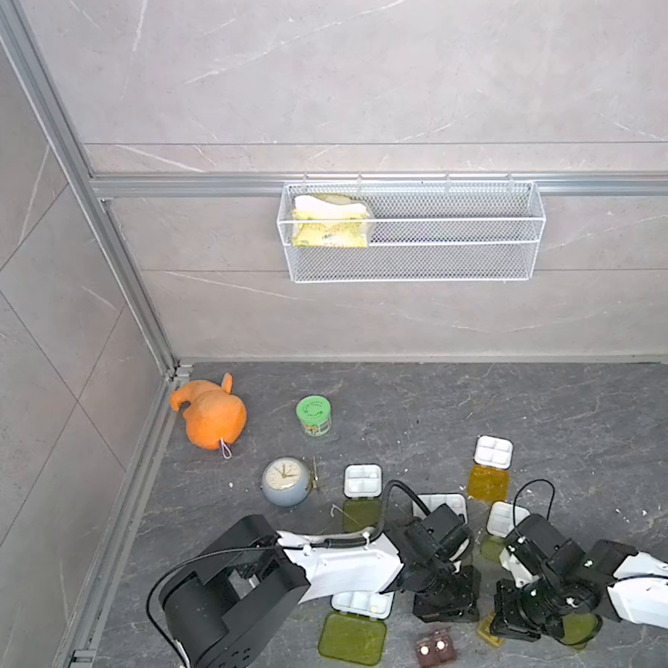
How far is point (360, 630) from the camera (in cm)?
85.9
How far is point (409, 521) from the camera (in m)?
0.737
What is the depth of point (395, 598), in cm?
88.4
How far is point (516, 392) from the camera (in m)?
1.178
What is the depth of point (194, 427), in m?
1.031
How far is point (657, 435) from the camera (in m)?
1.106
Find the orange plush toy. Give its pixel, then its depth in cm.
(214, 415), 103.0 cm
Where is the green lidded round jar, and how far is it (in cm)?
(313, 412), 107.8 cm
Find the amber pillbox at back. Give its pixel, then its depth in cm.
(488, 478), 104.0 cm
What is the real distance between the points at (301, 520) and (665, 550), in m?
0.644
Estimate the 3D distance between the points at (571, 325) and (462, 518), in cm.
65.5
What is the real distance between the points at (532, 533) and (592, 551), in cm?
7.4
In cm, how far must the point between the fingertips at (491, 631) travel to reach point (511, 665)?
6.1
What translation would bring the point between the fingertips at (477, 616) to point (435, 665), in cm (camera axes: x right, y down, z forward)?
-6.9, 6.0, -3.4
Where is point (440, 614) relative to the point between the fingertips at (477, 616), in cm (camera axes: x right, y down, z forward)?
-6.4, -3.1, -6.8
